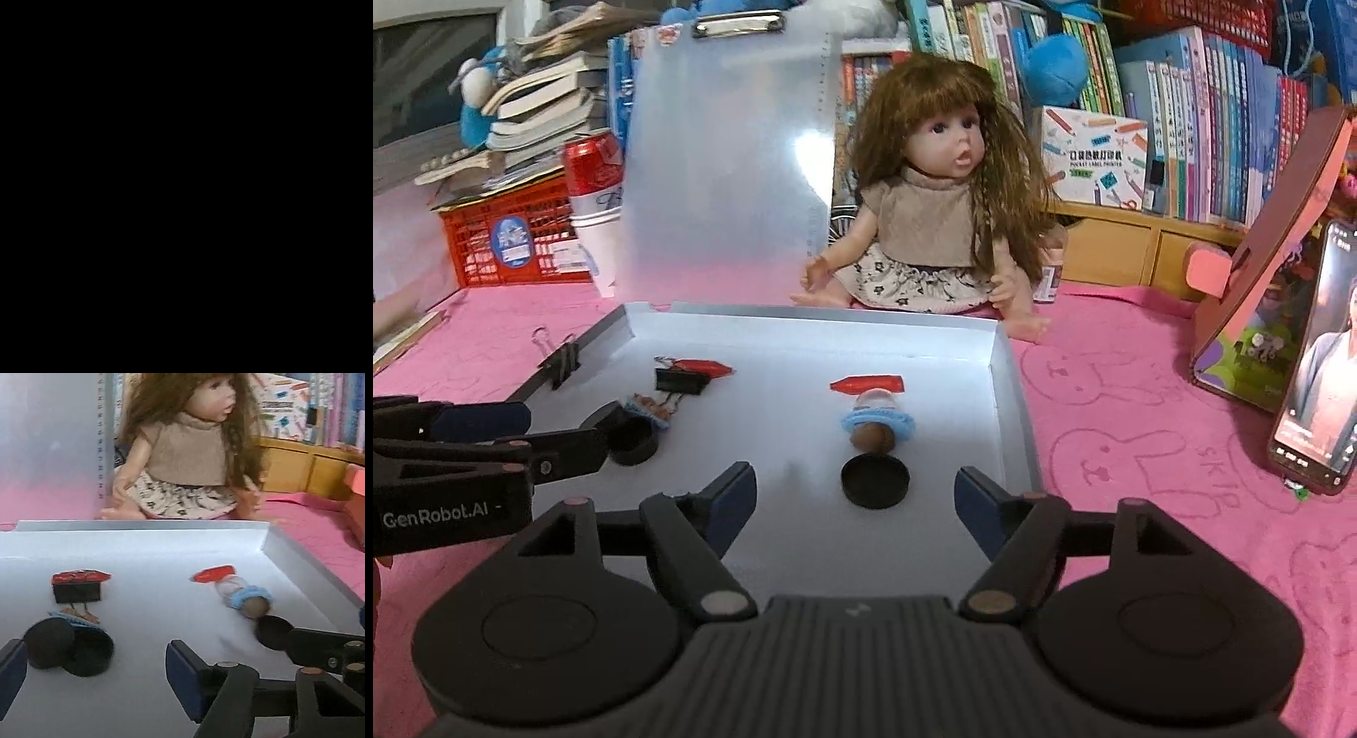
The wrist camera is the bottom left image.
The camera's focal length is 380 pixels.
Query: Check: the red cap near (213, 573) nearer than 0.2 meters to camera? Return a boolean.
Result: False
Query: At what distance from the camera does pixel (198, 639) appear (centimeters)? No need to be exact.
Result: ~26 centimeters
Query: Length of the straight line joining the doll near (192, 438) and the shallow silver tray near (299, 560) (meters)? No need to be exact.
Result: ~0.18 meters
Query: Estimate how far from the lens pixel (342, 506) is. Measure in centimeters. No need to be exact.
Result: ~59 centimeters
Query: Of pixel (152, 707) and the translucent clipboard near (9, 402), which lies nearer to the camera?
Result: Pixel (152, 707)
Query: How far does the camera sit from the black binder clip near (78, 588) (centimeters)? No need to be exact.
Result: ~26 centimeters
